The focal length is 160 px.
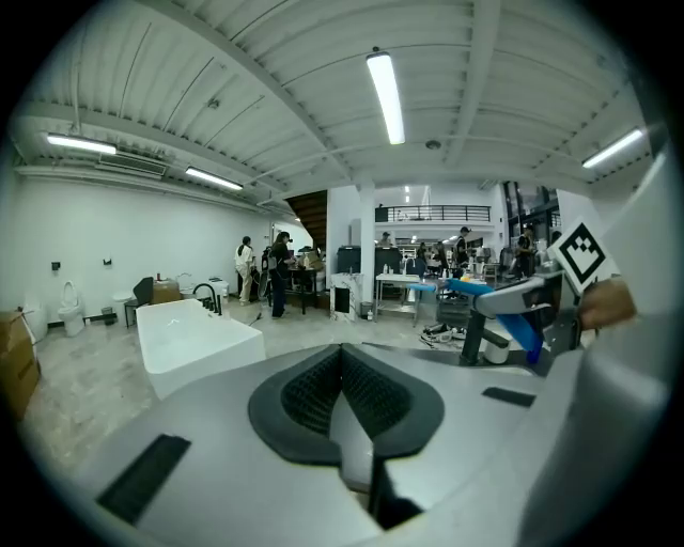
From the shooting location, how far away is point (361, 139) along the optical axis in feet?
6.70

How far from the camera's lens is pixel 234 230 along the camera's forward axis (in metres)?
3.92

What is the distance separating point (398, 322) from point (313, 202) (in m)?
3.42

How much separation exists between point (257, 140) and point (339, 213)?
7.738 ft

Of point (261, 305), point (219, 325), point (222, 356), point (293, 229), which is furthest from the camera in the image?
point (293, 229)

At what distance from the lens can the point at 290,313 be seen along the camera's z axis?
299.8 centimetres

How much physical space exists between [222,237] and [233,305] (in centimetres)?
178.2

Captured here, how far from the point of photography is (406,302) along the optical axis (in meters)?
2.92

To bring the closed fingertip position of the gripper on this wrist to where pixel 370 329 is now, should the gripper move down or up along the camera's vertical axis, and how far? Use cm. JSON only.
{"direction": "down", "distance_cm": 90.0}

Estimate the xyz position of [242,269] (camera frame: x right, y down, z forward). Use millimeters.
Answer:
(-2211, 38, 3362)

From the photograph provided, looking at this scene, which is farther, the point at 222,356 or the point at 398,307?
the point at 398,307

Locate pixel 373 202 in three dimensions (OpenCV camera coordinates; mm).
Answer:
(659, -1257, 2916)

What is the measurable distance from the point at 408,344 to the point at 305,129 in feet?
9.98

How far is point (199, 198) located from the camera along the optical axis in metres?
2.80

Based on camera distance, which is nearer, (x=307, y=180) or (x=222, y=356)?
(x=222, y=356)

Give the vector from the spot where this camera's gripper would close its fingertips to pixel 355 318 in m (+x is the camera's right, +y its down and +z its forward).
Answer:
(0.273, 0.822, 2.577)

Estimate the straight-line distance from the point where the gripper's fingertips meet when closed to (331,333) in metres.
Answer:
2.32

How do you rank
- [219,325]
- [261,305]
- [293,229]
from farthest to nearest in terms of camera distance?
[293,229] → [261,305] → [219,325]

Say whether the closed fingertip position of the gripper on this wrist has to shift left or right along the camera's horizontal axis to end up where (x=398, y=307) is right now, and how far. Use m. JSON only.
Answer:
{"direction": "right", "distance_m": 1.042}

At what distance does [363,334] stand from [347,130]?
2.93 metres

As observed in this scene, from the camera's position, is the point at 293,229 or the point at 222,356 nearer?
the point at 222,356

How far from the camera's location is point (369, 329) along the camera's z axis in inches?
93.50

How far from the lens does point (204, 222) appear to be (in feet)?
10.26

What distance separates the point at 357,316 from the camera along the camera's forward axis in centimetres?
278.2

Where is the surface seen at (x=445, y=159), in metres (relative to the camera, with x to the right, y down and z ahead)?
(1.904, -1.950, 2.260)

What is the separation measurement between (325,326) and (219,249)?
3342 millimetres

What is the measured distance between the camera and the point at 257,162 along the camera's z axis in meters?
2.51
